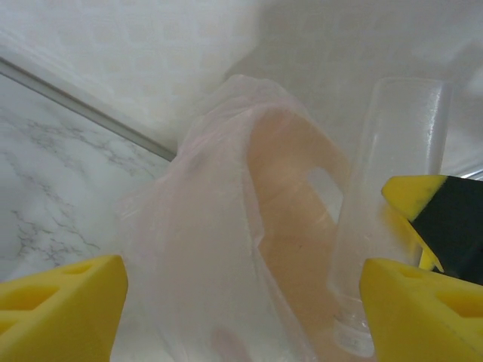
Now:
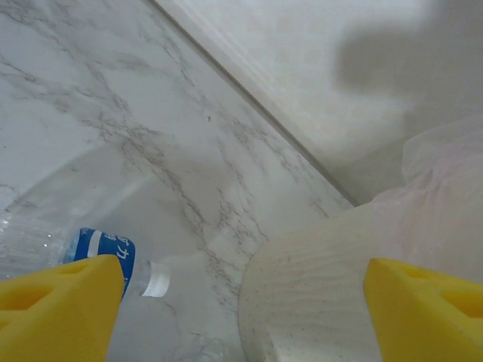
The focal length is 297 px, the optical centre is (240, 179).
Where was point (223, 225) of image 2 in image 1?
[28, 252]
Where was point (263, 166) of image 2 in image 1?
[82, 167]
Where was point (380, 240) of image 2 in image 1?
[125, 245]
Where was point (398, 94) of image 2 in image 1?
[207, 64]
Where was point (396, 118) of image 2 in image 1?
[215, 89]
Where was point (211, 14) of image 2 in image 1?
out of view
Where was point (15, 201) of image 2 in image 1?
out of view
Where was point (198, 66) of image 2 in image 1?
out of view
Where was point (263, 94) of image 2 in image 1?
[69, 85]
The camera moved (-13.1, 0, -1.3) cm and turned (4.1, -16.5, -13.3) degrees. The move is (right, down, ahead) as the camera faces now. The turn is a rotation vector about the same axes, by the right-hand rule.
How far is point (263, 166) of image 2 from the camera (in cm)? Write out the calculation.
In image 1: (82, 167)
Lens distortion: small
With the camera's turn undone = (82, 167) rotated by (-4.1, 16.5, 13.3) degrees = (183, 165)
Shift in x = 183 - 263 = -80 px
Pixels from centre = 183 - 240 = -57 px
Depth = (focal length * move right - pixels from centre * move ahead) / shift = (297 * (-13.1) - (-57) * (-1.3)) / (-80) = (-3890.7 - 74.1) / (-80) = -3964.8 / (-80) = 49.6 cm
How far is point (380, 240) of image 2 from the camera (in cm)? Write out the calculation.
In image 1: (125, 245)
Lens distortion: small
With the camera's turn undone = (125, 245) rotated by (-4.1, 16.5, 13.3) degrees = (201, 245)
Shift in x = 201 - 380 = -179 px
Pixels from centre = 201 - 240 = -39 px
Depth = (focal length * move right - pixels from centre * move ahead) / shift = (297 * (-13.1) - (-39) * (-1.3)) / (-179) = (-3890.7 - 50.7) / (-179) = -3941.4 / (-179) = 22.0 cm
